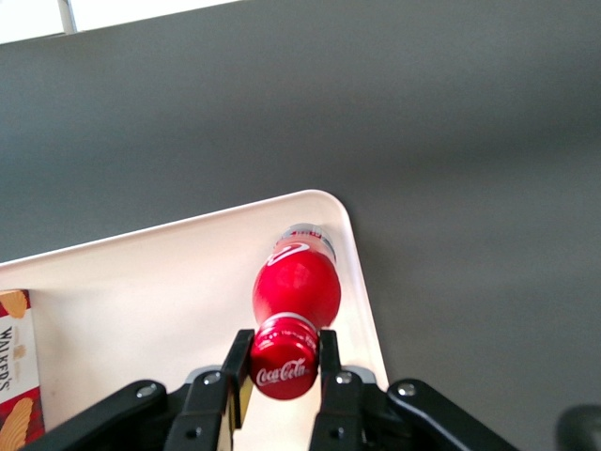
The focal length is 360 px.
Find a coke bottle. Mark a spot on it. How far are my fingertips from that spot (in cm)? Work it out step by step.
Where the fingertips would meet: at (282, 350), depth ~ 15.5 cm
Coke bottle: at (297, 284), depth ~ 18.0 cm
Forward = object depth - fingertip depth = 18.0 - 15.5 = 2.5 cm
Right of the fingertips ~ 0.6 cm
Down from the fingertips ~ -2.4 cm
Distance = sqrt(forward**2 + right**2 + down**2) = sqrt(2.5**2 + 0.6**2 + (-2.4)**2) = 3.5 cm
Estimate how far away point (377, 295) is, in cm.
33.9
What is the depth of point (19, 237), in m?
0.337
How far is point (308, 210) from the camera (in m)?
0.338
